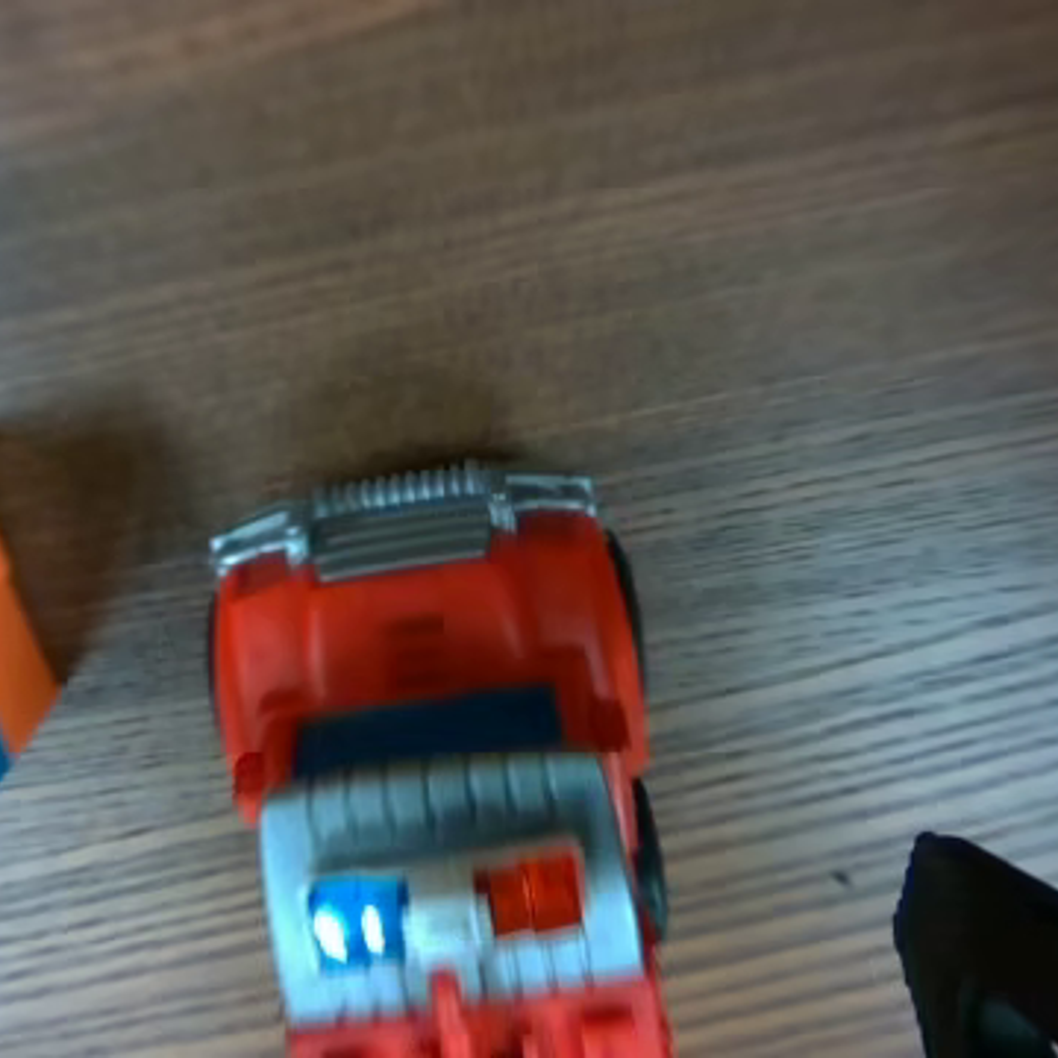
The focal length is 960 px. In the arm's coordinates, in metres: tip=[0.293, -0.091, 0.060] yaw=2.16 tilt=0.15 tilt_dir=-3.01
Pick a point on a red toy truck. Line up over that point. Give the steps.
Red toy truck: at (442, 824)
Going straight down, the gripper lands at: (430, 850)
Gap right in the image ~ 0.002 m
Gap up in the image ~ 0.001 m
Image right, in the arm's axes = (cos(yaw), sin(yaw)) = (cos(2.16), sin(2.16)) = (-0.556, 0.831)
Image up, in the arm's axes = (-sin(yaw), cos(yaw)) = (-0.831, -0.556)
Move = gap right * image right + gap up * image up = 0.002 * (-0.556, 0.831) + 0.001 * (-0.831, -0.556) = (-0.002, 0.001) m
Target = tip + move = (0.293, -0.091) + (-0.002, 0.001) = (0.291, -0.090) m
Length of the move = sqrt((-0.002)**2 + 0.001**2) = 0.002 m
Lined up to begin with (within 0.02 m)? 0.002 < 0.02, so yes
